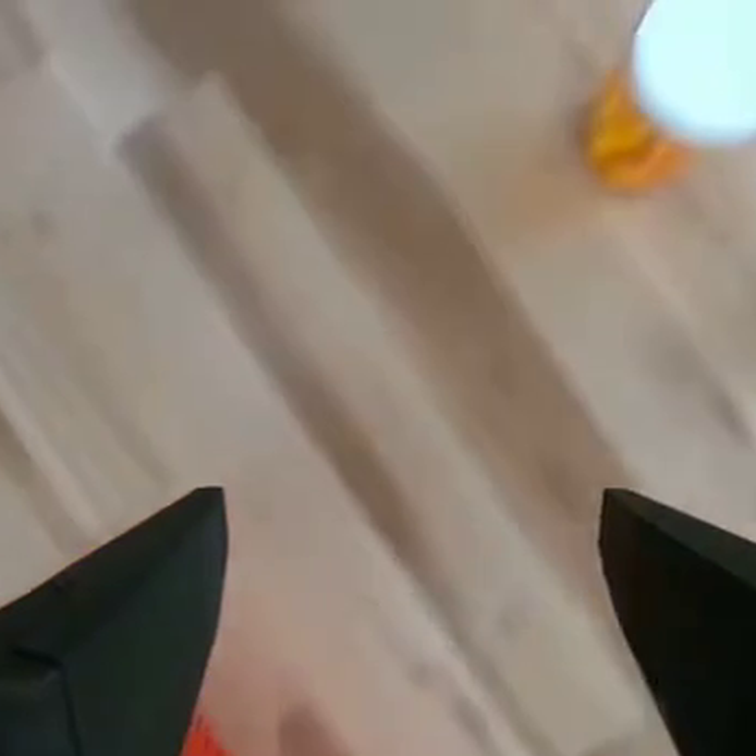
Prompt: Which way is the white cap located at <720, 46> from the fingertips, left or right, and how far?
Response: 8.5 centimetres to the right

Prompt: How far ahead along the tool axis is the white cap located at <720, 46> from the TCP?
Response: 10.8 centimetres

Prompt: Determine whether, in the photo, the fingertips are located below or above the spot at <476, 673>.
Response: above

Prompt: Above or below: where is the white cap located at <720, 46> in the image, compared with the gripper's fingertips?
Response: above

